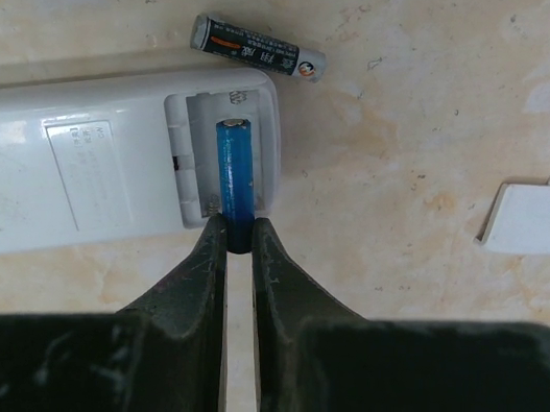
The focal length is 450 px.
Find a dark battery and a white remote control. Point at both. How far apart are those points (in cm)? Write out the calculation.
Dark battery: pixel (256, 48), depth ≈ 13.5 cm
White remote control: pixel (13, 167), depth ≈ 13.3 cm
Gap in the image plane ≈ 8.1 cm
Depth gap = 13.5 - 13.3 = 0.2 cm
Straight-line distance = √(gap in the image plane² + depth gap²) = √(8.1² + 0.2²) = 8.1 cm
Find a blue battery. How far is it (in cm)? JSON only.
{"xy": [236, 163], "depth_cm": 13.0}
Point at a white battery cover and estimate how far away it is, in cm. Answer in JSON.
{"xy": [541, 216], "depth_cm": 19.4}
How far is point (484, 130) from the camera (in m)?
0.17
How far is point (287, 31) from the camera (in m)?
0.14
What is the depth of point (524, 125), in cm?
17.5
